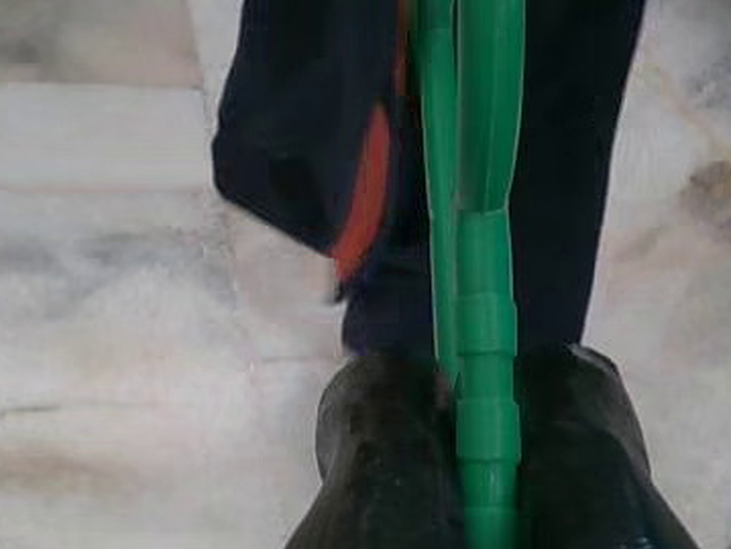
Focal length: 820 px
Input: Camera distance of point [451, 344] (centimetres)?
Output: 7.8cm.
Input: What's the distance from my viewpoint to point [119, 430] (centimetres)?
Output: 71.5cm.
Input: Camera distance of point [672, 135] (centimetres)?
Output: 90.2cm.
